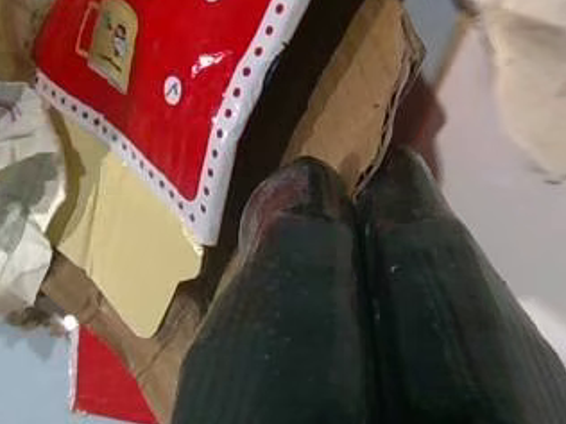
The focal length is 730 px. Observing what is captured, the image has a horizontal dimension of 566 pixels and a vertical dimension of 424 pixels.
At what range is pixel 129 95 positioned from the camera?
147 millimetres

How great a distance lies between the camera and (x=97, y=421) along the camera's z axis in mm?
176

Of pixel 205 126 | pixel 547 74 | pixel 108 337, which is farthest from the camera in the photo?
pixel 108 337

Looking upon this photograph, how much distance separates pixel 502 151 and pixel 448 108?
11 mm

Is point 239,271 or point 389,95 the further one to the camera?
point 389,95

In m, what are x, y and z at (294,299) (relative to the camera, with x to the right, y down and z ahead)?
(0.001, 0.008, 0.066)

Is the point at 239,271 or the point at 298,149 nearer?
the point at 239,271

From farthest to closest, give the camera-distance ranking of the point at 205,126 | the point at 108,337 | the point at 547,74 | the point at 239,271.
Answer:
the point at 108,337, the point at 205,126, the point at 547,74, the point at 239,271

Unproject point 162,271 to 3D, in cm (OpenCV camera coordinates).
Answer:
(-2.4, 1.2, 14.6)

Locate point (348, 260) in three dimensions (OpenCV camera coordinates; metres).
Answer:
(0.007, 0.005, 0.077)

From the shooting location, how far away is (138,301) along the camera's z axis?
0.510 feet

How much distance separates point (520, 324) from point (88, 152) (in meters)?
0.12

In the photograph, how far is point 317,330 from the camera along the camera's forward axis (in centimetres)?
6.4

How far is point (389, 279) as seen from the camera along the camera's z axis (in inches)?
2.89

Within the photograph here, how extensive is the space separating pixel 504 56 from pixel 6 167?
12.7 centimetres

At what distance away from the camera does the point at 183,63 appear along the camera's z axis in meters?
0.13

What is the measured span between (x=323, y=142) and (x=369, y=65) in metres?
0.01

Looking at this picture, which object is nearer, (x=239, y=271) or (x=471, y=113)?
(x=239, y=271)

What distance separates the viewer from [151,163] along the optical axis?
0.468 ft

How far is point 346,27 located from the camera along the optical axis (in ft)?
0.39

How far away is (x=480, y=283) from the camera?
74 mm

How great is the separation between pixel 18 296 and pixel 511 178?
14.0 centimetres

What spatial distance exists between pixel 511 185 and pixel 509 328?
0.115 ft
